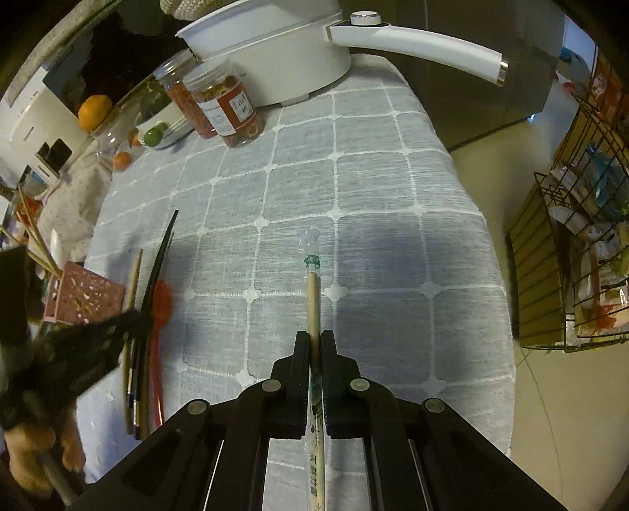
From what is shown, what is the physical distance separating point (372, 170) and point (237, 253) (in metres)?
0.149

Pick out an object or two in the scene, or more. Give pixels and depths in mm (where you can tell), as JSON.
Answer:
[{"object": "red spoon", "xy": [159, 314], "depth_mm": 214}, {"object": "white pot", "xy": [283, 51]}, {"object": "wire rack", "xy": [569, 256]}]

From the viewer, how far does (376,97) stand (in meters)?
0.243

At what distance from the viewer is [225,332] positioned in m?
0.195

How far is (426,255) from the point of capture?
0.174 m

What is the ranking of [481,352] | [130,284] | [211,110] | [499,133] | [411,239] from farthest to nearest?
[499,133] → [130,284] → [211,110] → [411,239] → [481,352]

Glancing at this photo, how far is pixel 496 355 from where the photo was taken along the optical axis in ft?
0.442

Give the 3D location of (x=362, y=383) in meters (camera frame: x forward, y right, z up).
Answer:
(0.071, 0.015, -0.034)

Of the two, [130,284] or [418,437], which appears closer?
[418,437]

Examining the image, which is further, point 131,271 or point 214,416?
point 131,271

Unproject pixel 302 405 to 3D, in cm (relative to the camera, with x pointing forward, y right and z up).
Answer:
(6.7, -0.4, -3.9)

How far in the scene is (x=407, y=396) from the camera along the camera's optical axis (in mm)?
144

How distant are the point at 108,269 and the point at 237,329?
272mm

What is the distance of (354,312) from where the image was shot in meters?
0.175

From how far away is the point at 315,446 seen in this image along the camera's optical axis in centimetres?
10.9

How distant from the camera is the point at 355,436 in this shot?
0.201 ft

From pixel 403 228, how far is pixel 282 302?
0.375ft

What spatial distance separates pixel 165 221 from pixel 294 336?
0.744 ft
